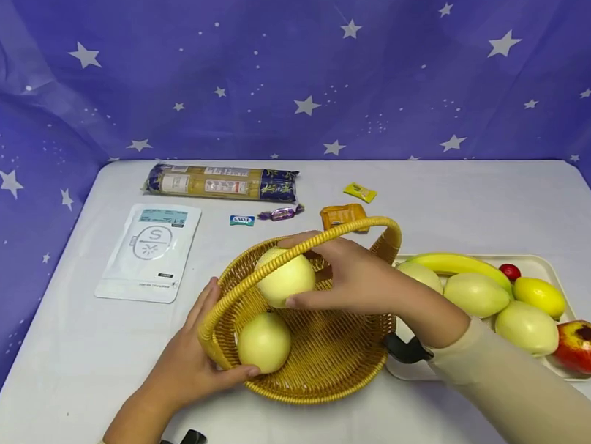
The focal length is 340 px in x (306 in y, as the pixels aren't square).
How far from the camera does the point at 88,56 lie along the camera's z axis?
516 millimetres

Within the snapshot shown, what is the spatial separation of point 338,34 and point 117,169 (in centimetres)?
50.7

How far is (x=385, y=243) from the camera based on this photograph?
0.41m

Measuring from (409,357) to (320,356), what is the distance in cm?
14.0

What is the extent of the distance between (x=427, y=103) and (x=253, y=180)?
1.171ft

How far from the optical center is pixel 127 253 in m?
0.59

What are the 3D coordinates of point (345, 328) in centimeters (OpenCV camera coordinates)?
(7.6, 17.9, 51.5)

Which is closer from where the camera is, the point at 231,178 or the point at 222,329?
the point at 222,329

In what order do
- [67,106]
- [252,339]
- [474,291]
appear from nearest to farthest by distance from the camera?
1. [252,339]
2. [474,291]
3. [67,106]

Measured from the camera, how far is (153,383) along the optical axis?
1.305 ft

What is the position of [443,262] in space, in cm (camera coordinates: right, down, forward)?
(23.7, 7.2, 54.7)

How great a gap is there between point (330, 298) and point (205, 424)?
0.28 metres

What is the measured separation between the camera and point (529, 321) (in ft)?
1.53

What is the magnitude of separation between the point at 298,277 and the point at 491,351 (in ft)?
0.67

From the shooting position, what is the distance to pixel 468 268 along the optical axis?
1.759 feet

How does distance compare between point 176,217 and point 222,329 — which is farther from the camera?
point 176,217

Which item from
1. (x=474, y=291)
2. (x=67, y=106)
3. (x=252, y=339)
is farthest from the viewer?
(x=67, y=106)

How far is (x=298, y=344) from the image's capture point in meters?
0.50

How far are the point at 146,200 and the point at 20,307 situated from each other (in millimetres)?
269

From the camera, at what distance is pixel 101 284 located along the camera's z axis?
0.56 meters

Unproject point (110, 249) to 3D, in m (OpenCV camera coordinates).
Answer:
(-0.324, 0.054, 0.599)

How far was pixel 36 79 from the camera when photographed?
523 mm

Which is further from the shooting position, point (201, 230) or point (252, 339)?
point (201, 230)
